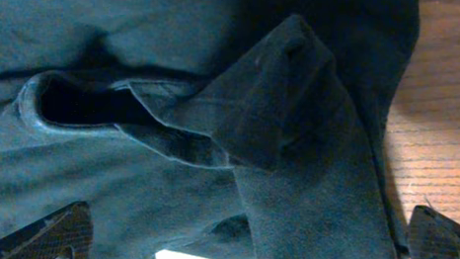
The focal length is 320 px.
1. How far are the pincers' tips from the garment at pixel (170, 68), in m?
0.084 m.
